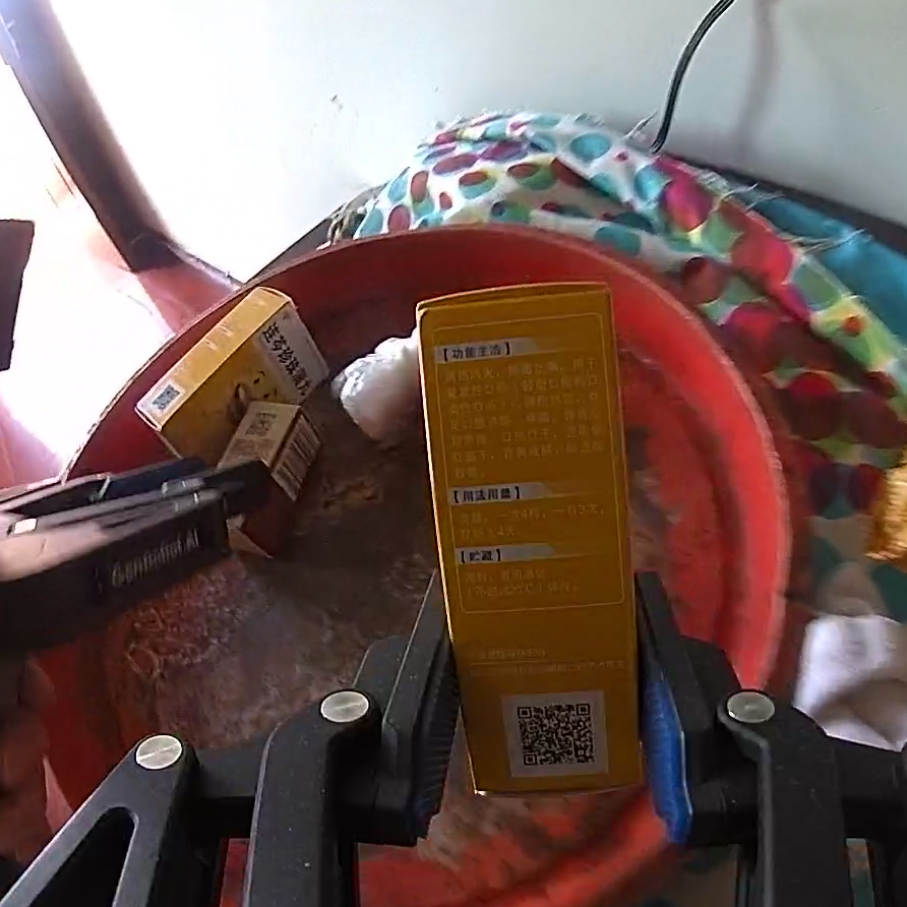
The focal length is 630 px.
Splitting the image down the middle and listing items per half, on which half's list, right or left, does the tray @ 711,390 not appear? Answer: left
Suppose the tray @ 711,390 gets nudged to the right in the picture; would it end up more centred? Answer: no
